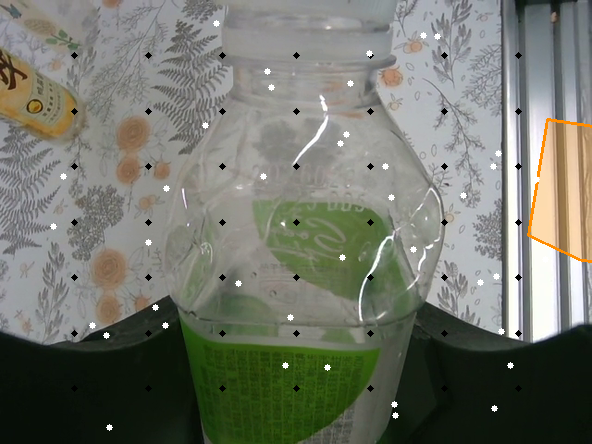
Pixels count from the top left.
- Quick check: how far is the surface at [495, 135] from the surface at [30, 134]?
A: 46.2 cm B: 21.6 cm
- A
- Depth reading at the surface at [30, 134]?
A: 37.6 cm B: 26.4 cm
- A
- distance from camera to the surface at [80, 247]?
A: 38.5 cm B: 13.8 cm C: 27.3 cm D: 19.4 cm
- A
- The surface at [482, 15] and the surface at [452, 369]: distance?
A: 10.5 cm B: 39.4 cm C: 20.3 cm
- B
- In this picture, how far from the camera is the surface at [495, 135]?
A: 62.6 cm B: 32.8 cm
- B
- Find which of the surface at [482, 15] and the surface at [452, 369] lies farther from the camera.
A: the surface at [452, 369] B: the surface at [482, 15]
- B
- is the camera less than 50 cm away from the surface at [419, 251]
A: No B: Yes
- B
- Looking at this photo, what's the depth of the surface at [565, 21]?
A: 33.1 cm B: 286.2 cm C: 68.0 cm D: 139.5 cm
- A
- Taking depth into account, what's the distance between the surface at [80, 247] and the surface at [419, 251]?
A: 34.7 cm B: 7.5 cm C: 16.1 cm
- A
